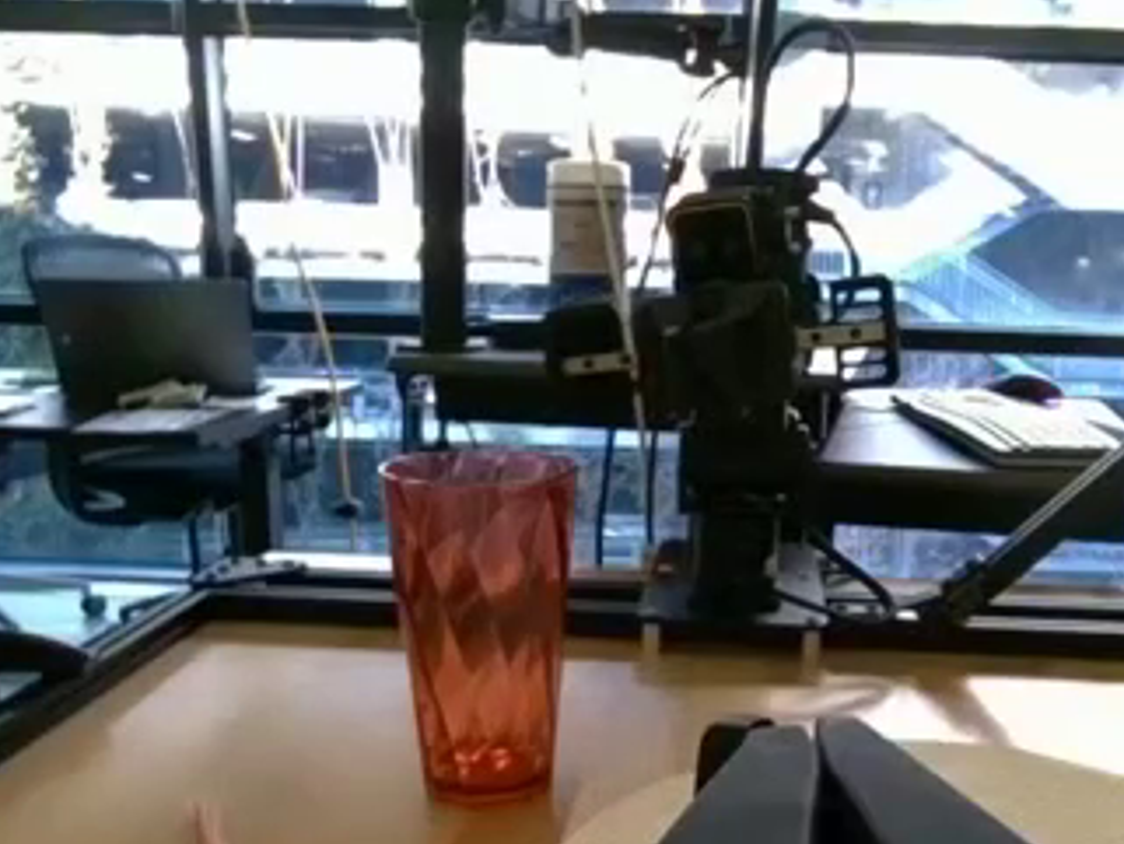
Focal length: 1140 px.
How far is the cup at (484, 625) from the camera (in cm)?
52.1
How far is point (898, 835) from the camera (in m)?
0.079
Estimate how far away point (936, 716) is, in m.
0.668
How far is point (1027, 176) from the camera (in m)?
3.190
